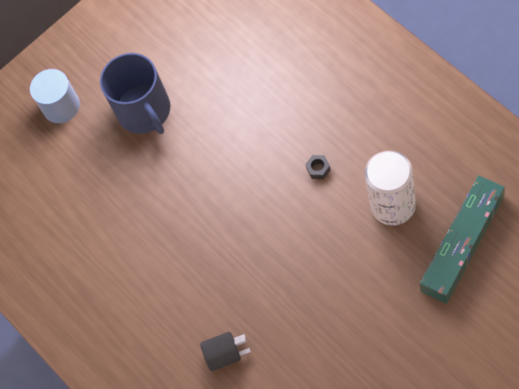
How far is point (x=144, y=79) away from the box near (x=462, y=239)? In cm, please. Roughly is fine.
56
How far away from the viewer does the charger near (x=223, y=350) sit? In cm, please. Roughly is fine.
180
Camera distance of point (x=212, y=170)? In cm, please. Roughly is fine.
196
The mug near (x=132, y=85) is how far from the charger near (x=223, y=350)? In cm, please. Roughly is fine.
48
